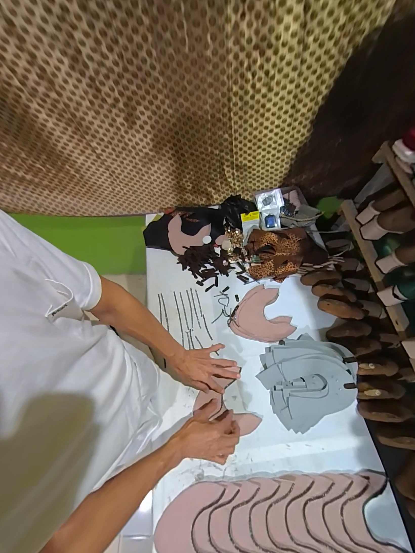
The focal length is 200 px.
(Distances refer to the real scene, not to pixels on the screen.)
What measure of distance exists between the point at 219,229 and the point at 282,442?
2.268 ft

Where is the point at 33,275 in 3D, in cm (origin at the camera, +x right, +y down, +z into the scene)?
(-20.2, -0.1, 22.8)

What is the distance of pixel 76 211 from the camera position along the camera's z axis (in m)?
0.929

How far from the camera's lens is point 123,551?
0.984 metres

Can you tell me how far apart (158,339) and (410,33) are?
93.7 centimetres

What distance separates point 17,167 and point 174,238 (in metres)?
0.656

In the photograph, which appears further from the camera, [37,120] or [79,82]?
[37,120]

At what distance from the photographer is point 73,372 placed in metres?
0.251

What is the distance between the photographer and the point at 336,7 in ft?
1.429

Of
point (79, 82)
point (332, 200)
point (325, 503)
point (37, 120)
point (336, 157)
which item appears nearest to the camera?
point (325, 503)

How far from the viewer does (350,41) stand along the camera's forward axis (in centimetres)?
48.4

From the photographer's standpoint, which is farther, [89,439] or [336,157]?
[336,157]

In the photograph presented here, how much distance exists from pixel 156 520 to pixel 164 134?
1081 millimetres

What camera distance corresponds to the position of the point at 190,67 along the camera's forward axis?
500 millimetres

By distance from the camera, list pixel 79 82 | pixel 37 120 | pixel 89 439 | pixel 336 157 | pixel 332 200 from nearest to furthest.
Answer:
pixel 89 439
pixel 79 82
pixel 37 120
pixel 336 157
pixel 332 200

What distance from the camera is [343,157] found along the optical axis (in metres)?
0.777

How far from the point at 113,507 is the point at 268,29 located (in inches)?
39.07

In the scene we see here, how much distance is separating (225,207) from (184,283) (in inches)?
13.42

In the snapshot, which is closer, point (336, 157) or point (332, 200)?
point (336, 157)

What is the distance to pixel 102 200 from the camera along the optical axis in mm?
911

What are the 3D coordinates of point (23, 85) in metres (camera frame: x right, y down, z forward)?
(-0.477, -0.493, 0.510)

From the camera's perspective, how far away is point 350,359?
0.530m

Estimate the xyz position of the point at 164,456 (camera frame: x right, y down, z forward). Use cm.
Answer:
(-8.8, 36.7, 40.1)
